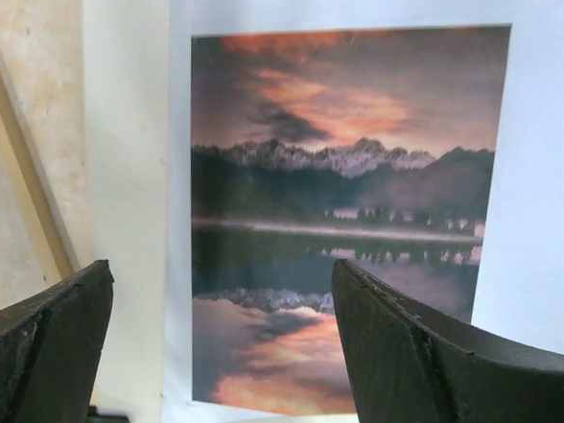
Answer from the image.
Question: Is the surface at (114,1) at less than 20 cm from the camera?
Answer: no

Question: For the log: distance between the surface at (114,1) and the surface at (340,6)?
Answer: ~16.0 cm

Question: Hey, which is nearer the camera, the surface at (139,312) or the surface at (241,93)?
Answer: the surface at (241,93)

Question: Distance, the surface at (268,90) to the surface at (139,312)?
Answer: ~20.3 cm

Question: Please give distance of the surface at (107,189) from the surface at (245,206).
Answer: ~11.2 cm

Question: Could you estimate how far the surface at (340,6) is from the camera?
Answer: ~26.9 cm

